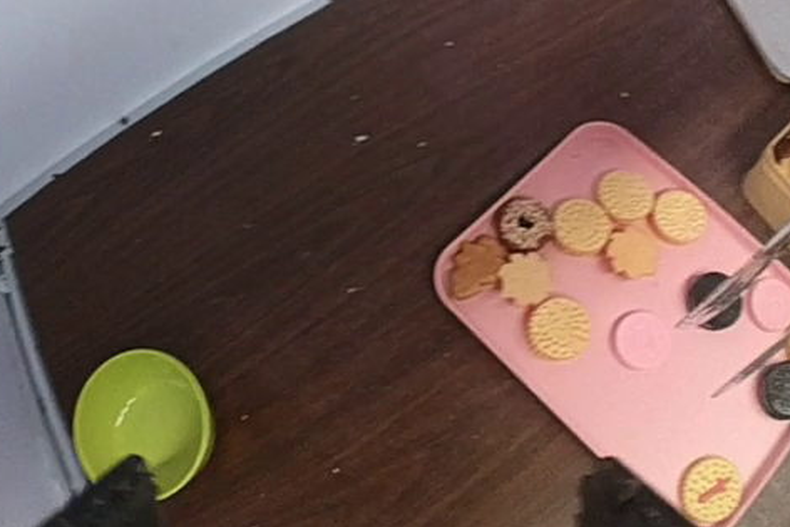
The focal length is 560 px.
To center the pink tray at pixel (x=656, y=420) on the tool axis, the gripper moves 0.208 m to the right and 0.201 m down.
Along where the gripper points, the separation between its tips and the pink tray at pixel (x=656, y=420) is 0.194 m.
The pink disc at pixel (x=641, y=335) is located 0.356 m from the end effector's fingertips.
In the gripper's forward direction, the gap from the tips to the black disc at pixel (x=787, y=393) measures 0.179 m.
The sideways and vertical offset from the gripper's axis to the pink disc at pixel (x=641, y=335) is 0.203 m to the right and 0.160 m down.
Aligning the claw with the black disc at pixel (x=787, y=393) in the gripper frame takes 0.316 m to the right and 0.179 m down.
